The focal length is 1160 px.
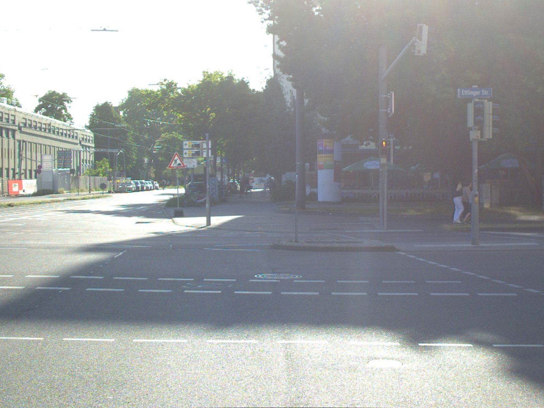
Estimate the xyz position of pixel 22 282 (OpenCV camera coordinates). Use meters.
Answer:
(-3.71, 1.16, 17.43)

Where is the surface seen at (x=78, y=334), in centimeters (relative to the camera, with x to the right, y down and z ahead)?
(-198, 132, 1191)

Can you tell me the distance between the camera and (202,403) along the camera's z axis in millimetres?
8326

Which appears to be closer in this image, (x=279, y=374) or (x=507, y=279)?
(x=279, y=374)

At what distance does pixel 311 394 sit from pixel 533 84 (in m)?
35.7

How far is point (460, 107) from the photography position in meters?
43.6

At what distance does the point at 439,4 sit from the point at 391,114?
7473 millimetres

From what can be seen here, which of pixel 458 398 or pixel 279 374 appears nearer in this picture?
pixel 458 398

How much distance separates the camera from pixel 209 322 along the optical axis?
42.7ft

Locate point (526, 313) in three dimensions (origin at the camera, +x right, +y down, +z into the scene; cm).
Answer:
(314, 135, 1438)

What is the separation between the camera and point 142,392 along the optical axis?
8.80m

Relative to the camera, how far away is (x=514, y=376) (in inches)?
387

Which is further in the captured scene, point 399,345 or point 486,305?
point 486,305

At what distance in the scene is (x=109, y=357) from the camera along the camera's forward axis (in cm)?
1042

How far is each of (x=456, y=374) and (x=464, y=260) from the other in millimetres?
12472

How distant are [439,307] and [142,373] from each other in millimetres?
6196

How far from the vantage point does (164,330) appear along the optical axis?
40.6ft

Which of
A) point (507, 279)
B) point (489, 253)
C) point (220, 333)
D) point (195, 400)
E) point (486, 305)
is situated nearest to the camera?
point (195, 400)

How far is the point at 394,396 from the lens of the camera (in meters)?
8.80

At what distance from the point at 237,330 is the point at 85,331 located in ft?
5.26

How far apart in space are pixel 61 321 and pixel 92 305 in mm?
1583

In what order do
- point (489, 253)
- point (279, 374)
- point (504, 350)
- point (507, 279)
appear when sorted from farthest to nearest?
1. point (489, 253)
2. point (507, 279)
3. point (504, 350)
4. point (279, 374)

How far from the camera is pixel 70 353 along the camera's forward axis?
1062 cm
